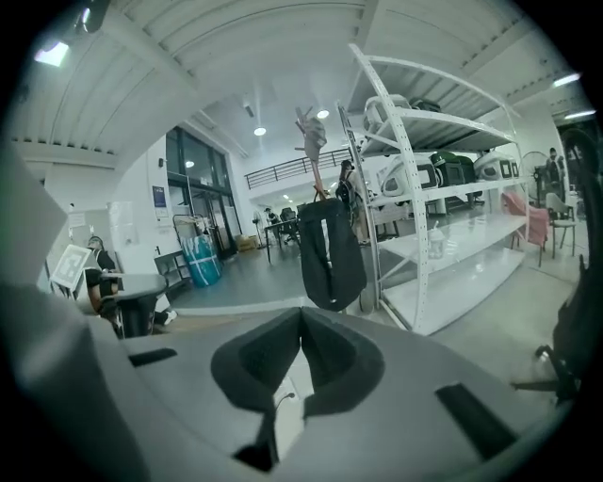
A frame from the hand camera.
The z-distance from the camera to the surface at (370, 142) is 80.7 cm.
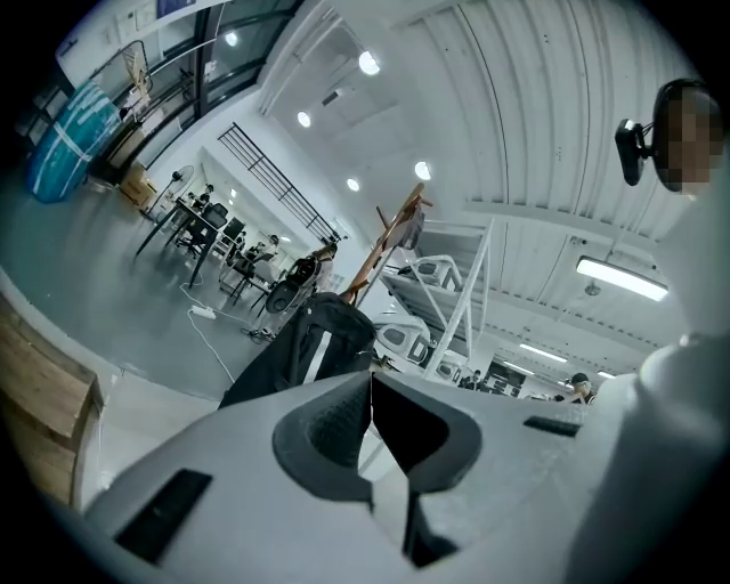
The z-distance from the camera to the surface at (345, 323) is 50.8 cm.
